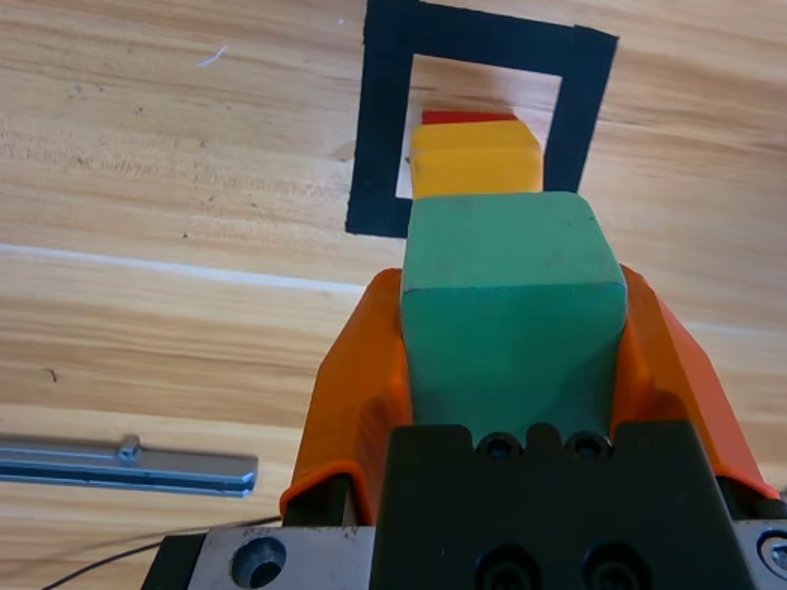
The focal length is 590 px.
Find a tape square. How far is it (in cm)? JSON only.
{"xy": [381, 115], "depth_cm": 25.0}
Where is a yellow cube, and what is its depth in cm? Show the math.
Pixel: (476, 160)
Opposite edges: (412, 162), (541, 154)
Size in pixels = sqrt((541 - 412)^2 + (162 - 154)^2) = 129 px
Real size ≈ 3.9 cm
Depth = focal length * real size / size in pixels = 590 * 3.9 / 129 = 17.8 cm
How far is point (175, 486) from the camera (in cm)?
31.1
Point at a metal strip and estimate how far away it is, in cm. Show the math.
Pixel: (115, 461)
Opposite edges: (120, 488), (123, 438)
Size in pixels = sqrt((123 - 120)^2 + (488 - 438)^2) = 50 px
Real size ≈ 2.5 cm
Depth = focal length * real size / size in pixels = 590 * 2.5 / 50 = 29.5 cm
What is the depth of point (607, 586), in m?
0.06
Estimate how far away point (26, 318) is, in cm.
27.8
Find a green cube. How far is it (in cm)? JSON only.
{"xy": [512, 303], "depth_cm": 10.7}
